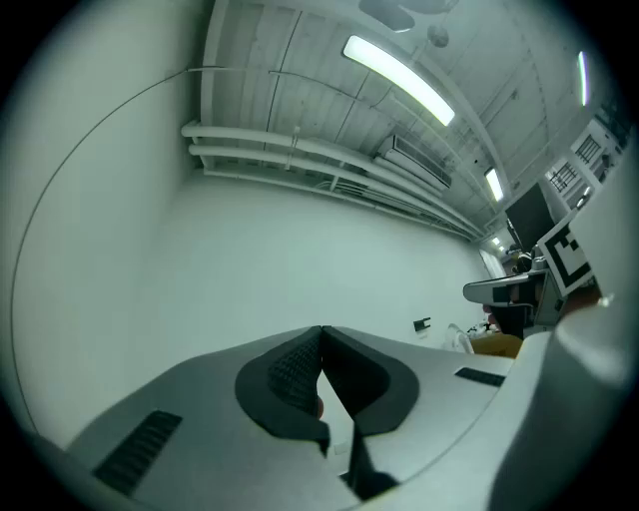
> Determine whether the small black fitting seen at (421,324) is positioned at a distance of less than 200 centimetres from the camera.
Yes.
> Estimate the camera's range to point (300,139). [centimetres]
From the lens, point (300,139) is about 116.2 centimetres away.
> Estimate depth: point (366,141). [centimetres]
Point (366,141) sits 156.6 centimetres from the camera.
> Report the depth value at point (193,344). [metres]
From the viewpoint of this photo, point (193,344) is 0.669 metres away.
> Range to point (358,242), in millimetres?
In camera coordinates, point (358,242) has a depth of 1581 millimetres.
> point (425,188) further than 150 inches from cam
No.
